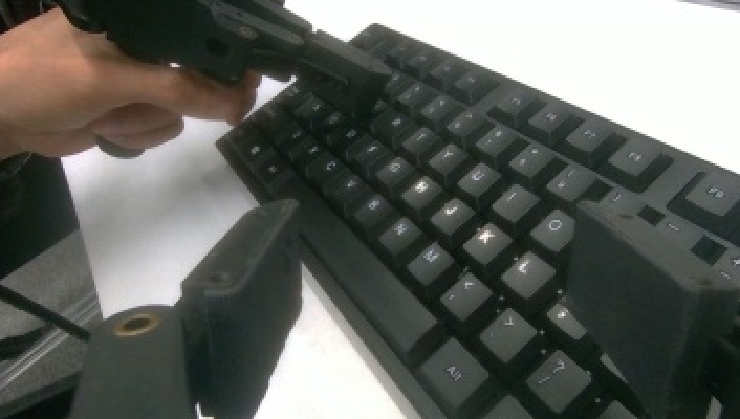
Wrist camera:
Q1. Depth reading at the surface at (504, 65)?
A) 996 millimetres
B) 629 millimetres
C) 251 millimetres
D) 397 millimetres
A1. C

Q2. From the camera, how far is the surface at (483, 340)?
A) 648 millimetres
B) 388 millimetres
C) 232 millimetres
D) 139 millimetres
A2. D

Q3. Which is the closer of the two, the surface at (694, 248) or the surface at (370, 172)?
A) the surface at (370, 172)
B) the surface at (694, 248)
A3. B

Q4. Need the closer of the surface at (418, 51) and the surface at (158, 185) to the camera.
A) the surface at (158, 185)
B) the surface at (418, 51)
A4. B

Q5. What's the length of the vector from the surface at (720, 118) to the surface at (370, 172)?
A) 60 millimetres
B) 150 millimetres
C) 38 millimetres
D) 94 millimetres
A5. B

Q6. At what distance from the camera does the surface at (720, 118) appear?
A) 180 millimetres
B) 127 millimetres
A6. A

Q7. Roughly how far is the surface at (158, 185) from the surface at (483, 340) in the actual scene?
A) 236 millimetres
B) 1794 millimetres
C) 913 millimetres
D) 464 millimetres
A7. A

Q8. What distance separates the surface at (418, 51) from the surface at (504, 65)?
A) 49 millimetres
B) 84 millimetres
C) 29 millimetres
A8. A

